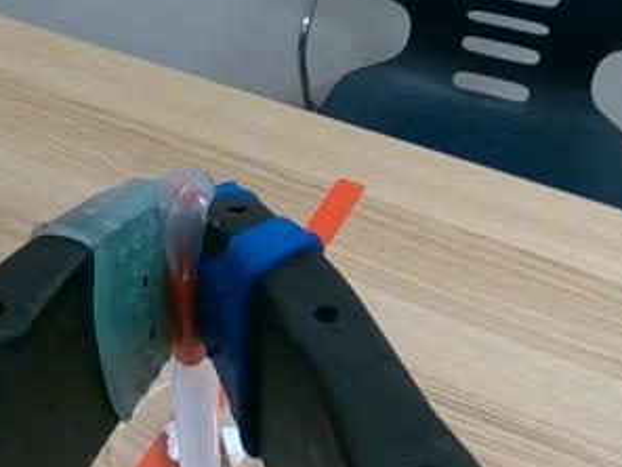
### what depth is the spot at pixel (587, 339) at
It's about 48.8 cm away.

### Distance from camera: which is greater, the spot at pixel (223, 53) or the spot at pixel (398, 270)?
That's the spot at pixel (223, 53).

### which is deeper the spot at pixel (394, 388) or the spot at pixel (267, 135)
The spot at pixel (267, 135) is the more distant one.

### Which one is more distant from the lens: the spot at pixel (515, 87) or the spot at pixel (454, 217)?
the spot at pixel (515, 87)

### Distance between the spot at pixel (587, 339) and the spot at pixel (394, 388) please
My estimate is 44.1 cm.

